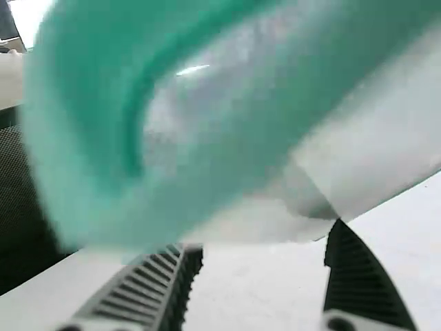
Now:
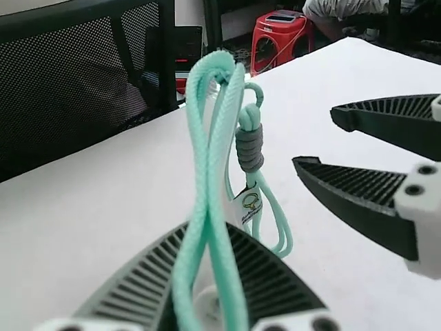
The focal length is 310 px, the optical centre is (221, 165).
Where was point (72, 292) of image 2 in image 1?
out of view
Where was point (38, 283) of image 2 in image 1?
out of view
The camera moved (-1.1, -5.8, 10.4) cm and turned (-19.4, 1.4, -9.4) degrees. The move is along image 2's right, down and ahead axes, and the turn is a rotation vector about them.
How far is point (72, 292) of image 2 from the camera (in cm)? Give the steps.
In image 1: out of view, so can't triangulate
Estimated depth ~ 29.9 cm
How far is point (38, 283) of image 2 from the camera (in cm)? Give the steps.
In image 1: out of view, so can't triangulate
Estimated depth ~ 31.0 cm
